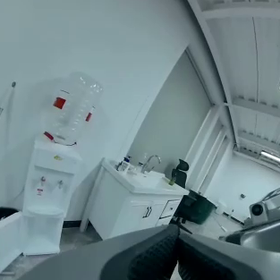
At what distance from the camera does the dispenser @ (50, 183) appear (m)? 0.79 meters.
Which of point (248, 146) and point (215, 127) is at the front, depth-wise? Point (215, 127).
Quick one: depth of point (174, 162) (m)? 2.40 meters.
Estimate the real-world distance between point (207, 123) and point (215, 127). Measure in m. 0.69 meters.
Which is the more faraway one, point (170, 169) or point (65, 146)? Point (170, 169).
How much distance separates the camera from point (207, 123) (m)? 2.71 meters.
